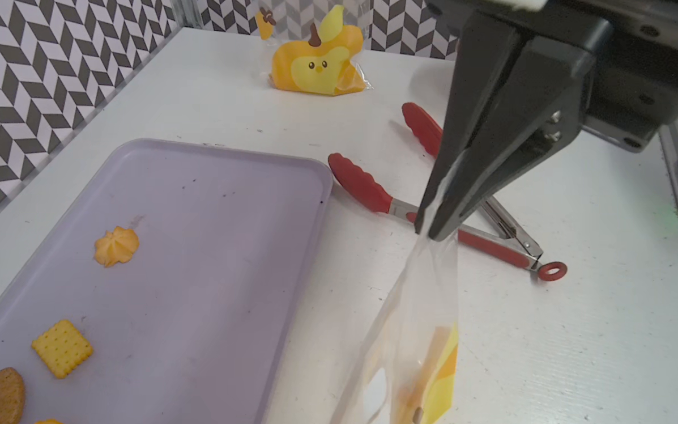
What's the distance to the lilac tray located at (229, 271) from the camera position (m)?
About 0.350 m.

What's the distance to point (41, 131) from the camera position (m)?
About 0.479 m.

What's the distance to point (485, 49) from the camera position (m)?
About 0.163 m.

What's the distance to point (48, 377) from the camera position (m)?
About 0.280 m.

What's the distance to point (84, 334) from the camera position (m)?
About 0.305 m.

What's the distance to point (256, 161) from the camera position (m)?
About 0.448 m.

